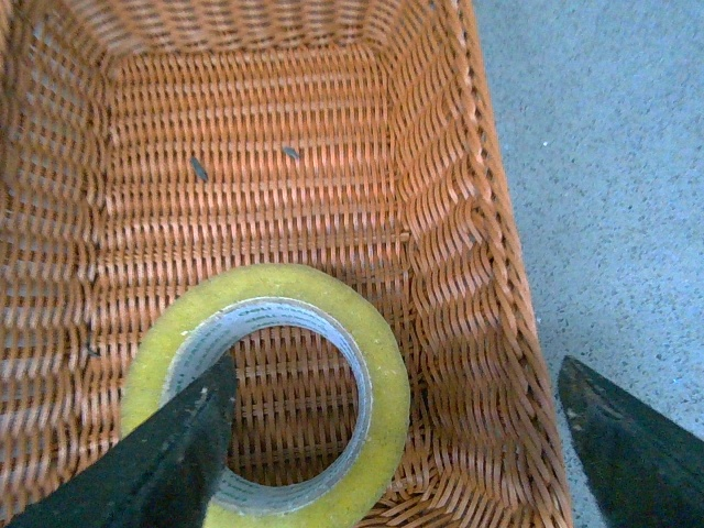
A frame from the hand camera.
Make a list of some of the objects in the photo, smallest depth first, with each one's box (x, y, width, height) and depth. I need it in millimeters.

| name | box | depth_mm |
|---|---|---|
| yellow tape roll | [121, 264, 288, 264] | 168 |
| brown wicker basket | [0, 0, 572, 527] | 243 |

